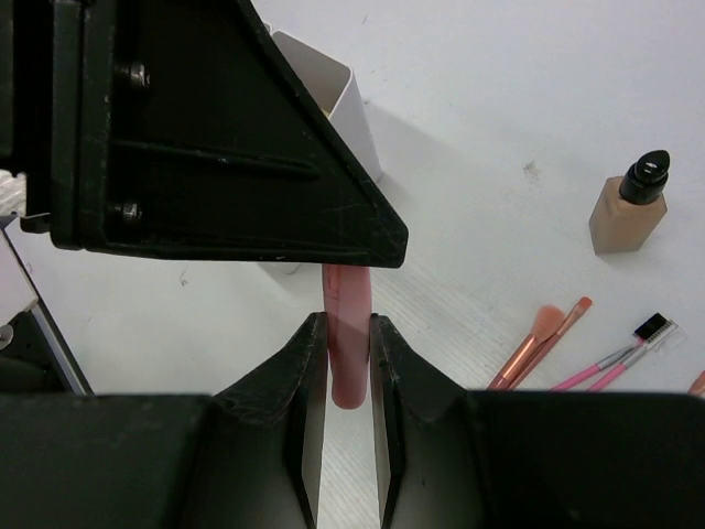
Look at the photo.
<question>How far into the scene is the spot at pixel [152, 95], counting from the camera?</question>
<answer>0.095 m.</answer>
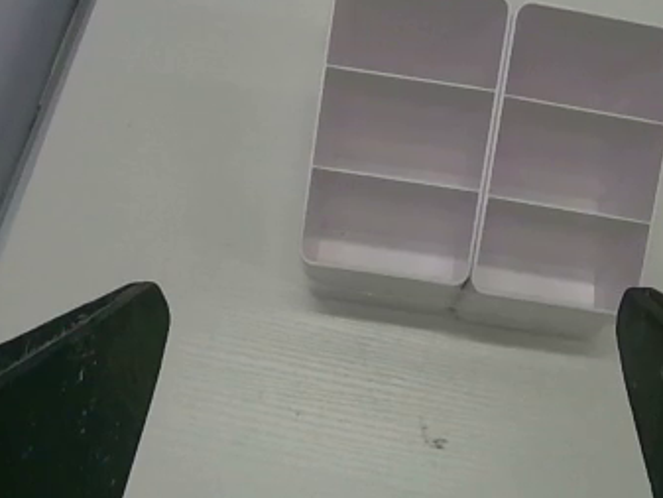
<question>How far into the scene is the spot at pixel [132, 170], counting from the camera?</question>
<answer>0.519 m.</answer>
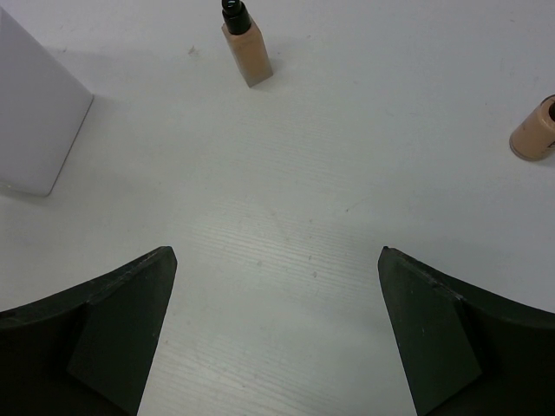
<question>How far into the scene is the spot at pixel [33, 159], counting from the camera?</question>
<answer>0.359 m.</answer>
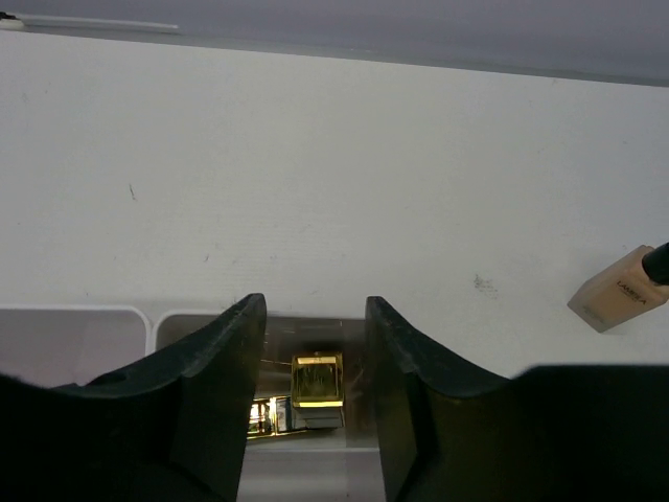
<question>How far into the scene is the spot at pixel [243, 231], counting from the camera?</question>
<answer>0.325 m.</answer>
